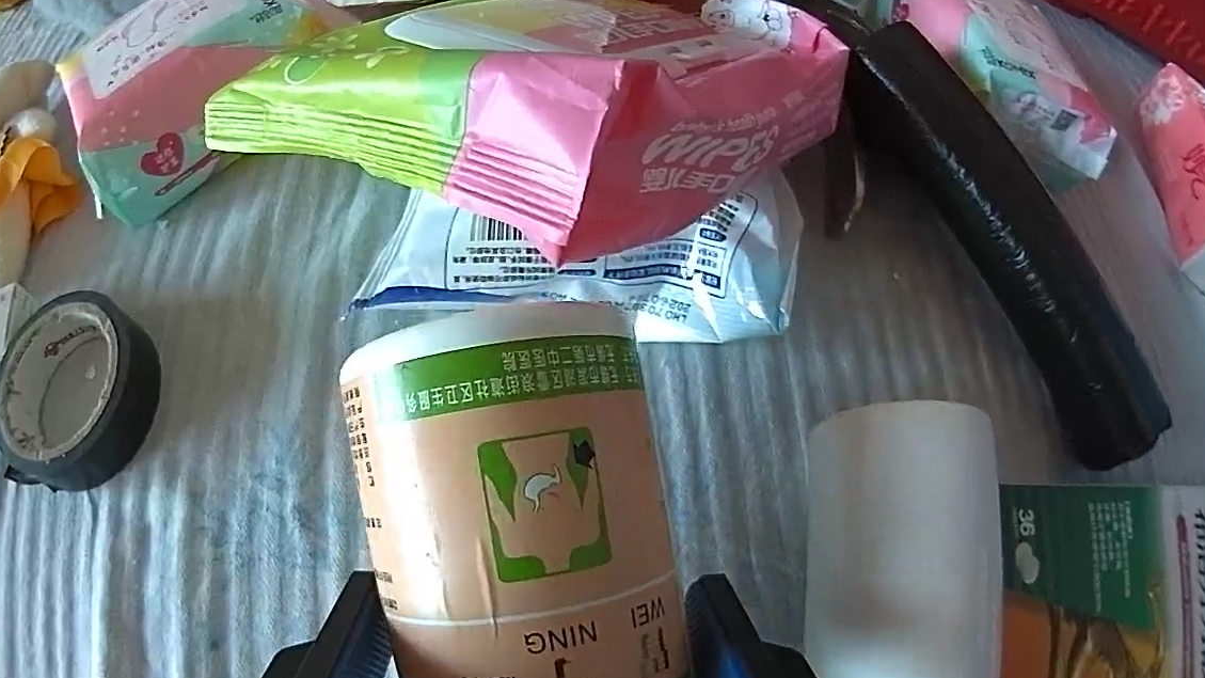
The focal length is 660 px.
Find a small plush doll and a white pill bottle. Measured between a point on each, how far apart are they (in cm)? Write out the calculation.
Small plush doll: pixel (11, 185), depth: about 16.4 cm
White pill bottle: pixel (503, 444), depth: about 8.9 cm
Offset across the image: about 19.9 cm
Depth offset = 16.4 - 8.9 = 7.5 cm
Straight-line distance = sqrt(offset across the image^2 + depth offset^2) = sqrt(19.9^2 + 7.5^2) = 21.3 cm
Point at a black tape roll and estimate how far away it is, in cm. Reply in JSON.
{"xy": [76, 392], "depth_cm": 16.1}
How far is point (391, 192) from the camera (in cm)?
18.7
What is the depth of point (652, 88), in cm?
9.0
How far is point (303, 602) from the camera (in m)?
0.15
